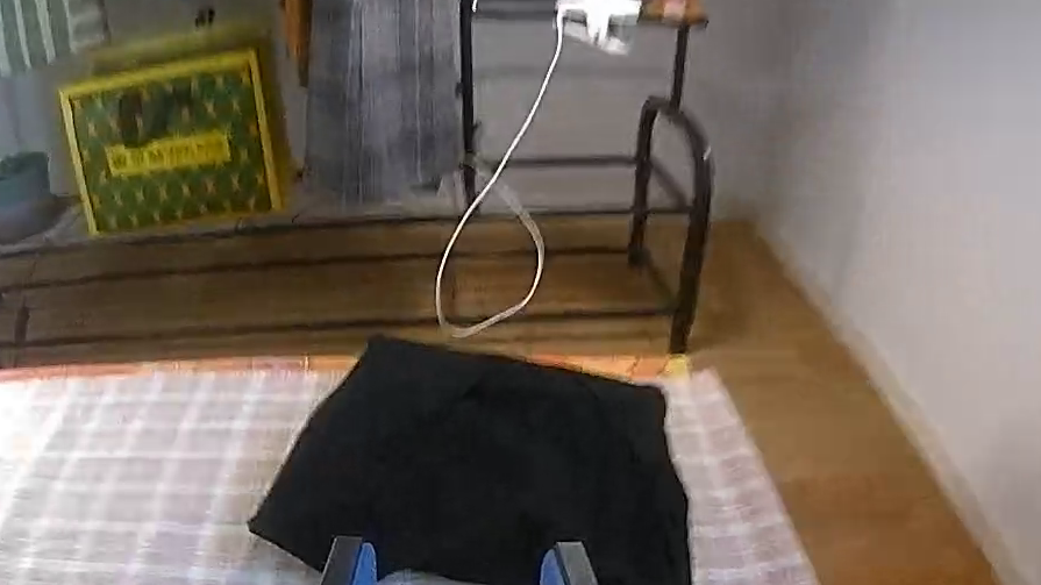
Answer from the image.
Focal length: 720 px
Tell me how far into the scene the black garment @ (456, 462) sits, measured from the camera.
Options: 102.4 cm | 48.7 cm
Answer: 48.7 cm
